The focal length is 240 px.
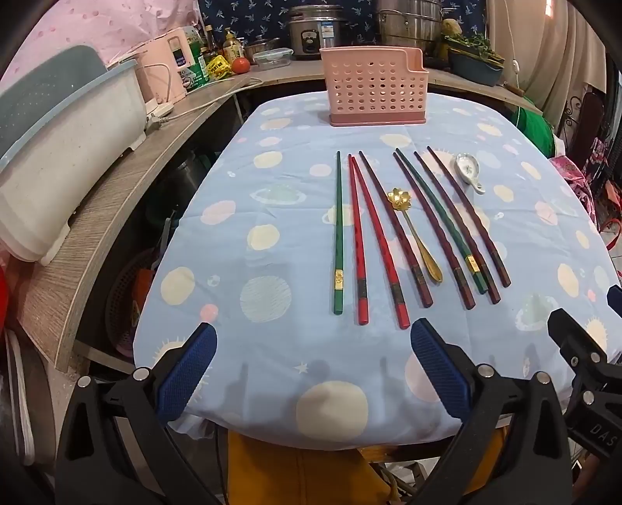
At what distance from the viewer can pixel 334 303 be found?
19.1 centimetres

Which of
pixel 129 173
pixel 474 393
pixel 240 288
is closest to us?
pixel 474 393

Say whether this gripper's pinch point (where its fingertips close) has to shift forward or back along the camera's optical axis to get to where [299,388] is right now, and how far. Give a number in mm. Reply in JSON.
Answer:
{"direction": "forward", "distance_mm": 27}

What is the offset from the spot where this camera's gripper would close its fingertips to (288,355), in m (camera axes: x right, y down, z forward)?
(-0.018, 0.046, 0.043)

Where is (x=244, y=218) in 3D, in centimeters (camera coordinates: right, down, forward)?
(-7.9, -3.9, 27.0)

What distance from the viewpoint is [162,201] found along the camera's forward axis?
1.791 feet

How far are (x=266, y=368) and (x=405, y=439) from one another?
0.123 meters

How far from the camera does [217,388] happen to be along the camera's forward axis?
16.1 cm

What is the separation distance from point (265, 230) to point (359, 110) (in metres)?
0.280

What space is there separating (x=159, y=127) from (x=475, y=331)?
0.613 metres

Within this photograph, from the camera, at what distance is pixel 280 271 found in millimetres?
220

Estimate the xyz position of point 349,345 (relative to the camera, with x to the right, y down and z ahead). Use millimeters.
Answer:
(29, 72, 172)

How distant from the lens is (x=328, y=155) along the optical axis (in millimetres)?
325

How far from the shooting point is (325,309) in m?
0.193

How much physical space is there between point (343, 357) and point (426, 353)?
0.088m

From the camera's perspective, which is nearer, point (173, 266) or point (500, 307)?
point (500, 307)

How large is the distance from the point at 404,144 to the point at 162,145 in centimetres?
39.2

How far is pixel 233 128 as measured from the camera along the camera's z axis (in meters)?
0.671

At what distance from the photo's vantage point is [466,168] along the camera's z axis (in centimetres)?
27.6

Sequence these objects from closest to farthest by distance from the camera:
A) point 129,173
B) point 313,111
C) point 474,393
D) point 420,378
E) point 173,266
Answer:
point 474,393 < point 420,378 < point 173,266 < point 129,173 < point 313,111

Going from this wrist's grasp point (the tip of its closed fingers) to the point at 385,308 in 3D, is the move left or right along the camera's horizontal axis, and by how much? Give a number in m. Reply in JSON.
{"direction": "right", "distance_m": 0.060}

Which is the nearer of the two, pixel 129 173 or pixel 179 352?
pixel 179 352

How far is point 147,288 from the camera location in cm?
35.6

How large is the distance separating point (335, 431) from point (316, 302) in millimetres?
108

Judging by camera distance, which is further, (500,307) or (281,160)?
(281,160)

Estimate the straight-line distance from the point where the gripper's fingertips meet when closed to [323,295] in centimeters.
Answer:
7.1

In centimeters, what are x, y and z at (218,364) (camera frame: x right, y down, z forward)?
(-7.9, 9.4, 17.4)
